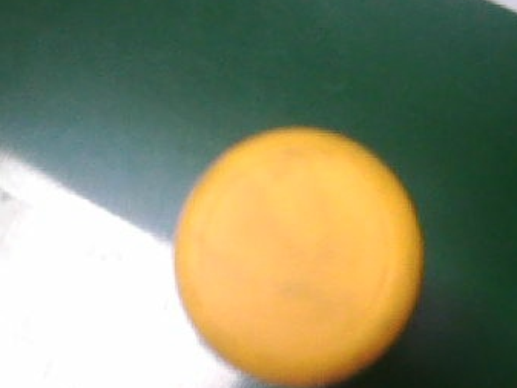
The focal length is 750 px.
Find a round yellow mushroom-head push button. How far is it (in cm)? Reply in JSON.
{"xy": [299, 250], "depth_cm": 10.1}
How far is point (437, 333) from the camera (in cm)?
18.0
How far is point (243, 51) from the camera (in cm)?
19.4
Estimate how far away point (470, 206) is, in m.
0.184
